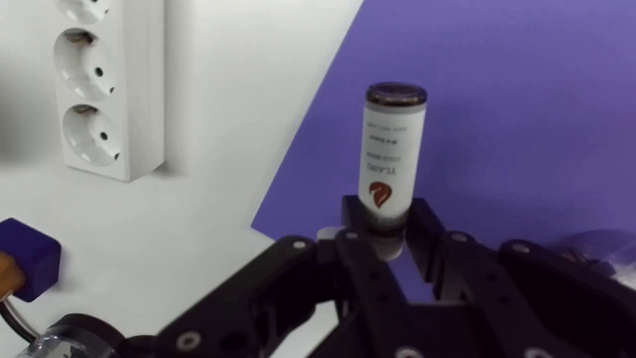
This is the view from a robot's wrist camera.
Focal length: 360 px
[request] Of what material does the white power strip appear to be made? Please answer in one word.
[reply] Plastic
[request] Relative to the camera, is the small white bottle at (395,144) farther off than the blue mat at (516,84)? (Y/N)
[reply] N.
[request] Which is nearer to us in this shot, the white power strip at (144,89) or the point at (13,106)?
[reply] The white power strip at (144,89).
[request] The point at (105,56) is less than 0.4 m from camera, true? (Y/N)
[reply] Y.
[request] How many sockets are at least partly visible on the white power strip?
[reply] There are three sockets at least partly visible on the power strip.
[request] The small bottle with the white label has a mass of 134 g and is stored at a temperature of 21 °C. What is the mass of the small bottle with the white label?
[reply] The small bottle with the white label has a mass of 134 g.
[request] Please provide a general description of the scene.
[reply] A black gripper is positioned around a small bottle with a white label, above a purple sheet on a white surface. A white power strip lies at the upper left, and a dark blue block is at the left edge.
